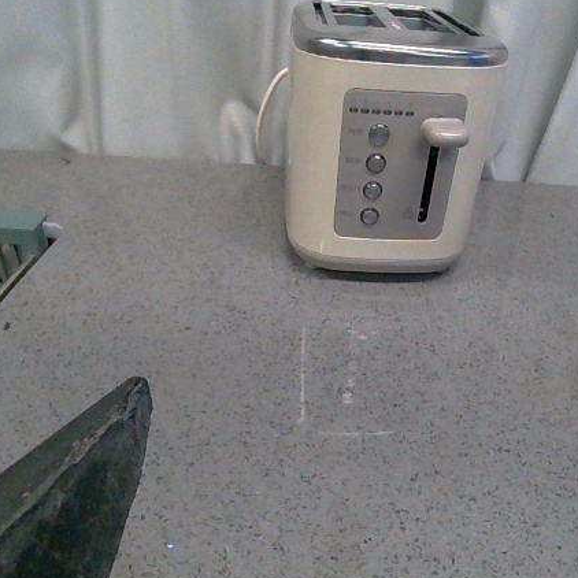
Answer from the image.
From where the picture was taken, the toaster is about 37.3 centimetres away.
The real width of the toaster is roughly 14.8 centimetres.
